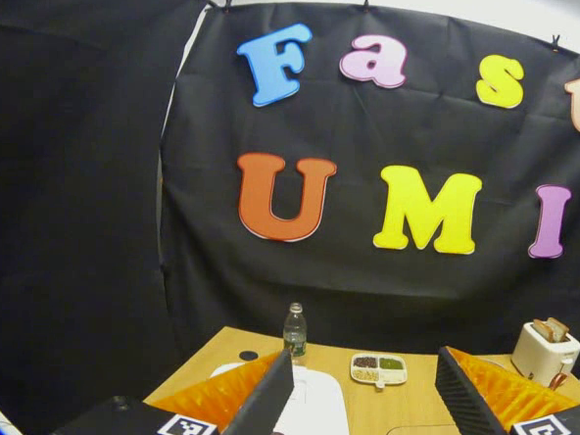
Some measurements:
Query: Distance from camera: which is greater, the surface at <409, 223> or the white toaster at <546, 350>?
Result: surface at <409, 223>
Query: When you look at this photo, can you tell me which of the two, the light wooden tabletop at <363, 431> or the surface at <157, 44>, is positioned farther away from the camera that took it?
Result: surface at <157, 44>
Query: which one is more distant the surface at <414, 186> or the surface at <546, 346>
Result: surface at <414, 186>
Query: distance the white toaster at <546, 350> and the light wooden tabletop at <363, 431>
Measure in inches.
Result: 19.4
